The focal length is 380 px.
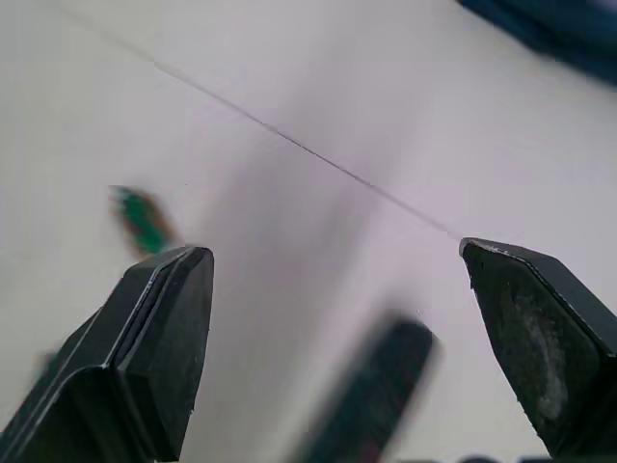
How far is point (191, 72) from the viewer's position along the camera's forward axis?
0.299m

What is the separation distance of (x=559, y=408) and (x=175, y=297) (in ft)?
0.232

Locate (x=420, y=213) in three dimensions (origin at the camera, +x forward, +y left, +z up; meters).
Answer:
(0.286, -0.085, 0.011)

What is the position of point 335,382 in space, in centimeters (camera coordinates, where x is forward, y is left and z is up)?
(22.3, -1.6, -9.2)

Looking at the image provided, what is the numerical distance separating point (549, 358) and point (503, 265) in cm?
2.1

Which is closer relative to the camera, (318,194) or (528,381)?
(528,381)

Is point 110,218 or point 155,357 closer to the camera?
point 155,357

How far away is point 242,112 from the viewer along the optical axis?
0.295 m

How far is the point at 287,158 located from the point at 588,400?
25.0 cm

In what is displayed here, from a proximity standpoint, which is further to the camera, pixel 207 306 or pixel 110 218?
pixel 110 218

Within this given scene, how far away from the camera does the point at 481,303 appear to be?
0.092 meters

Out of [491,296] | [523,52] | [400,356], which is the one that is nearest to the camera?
[491,296]

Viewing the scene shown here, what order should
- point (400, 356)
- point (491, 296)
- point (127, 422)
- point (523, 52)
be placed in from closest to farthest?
point (127, 422)
point (491, 296)
point (400, 356)
point (523, 52)

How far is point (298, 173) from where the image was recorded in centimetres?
28.5

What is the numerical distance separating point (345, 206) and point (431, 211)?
6.7 centimetres

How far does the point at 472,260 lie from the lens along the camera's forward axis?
3.78 inches

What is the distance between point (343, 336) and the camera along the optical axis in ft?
0.778

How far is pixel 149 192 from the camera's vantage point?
0.255 metres

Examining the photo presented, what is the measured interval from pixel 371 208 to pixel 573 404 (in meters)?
0.226

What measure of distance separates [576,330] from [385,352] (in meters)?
0.180

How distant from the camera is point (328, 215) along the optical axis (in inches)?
10.88

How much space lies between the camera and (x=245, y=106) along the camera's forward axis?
0.297 meters

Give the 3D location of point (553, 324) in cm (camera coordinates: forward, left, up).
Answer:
(6.5, -4.3, -1.7)
